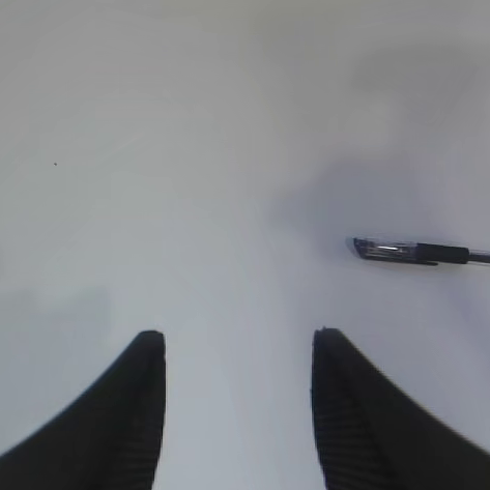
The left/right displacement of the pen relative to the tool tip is 109 mm to the right.
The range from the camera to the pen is 317 mm.
